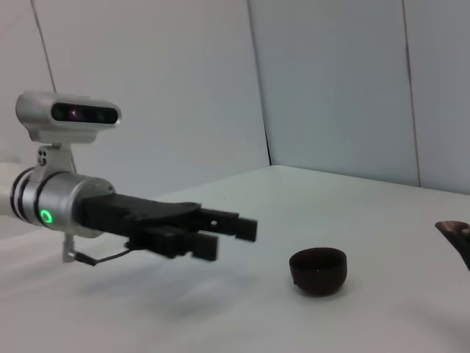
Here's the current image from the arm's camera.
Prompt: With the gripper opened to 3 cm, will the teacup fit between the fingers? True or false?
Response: false

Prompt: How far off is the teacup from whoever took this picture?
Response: 40.5 cm

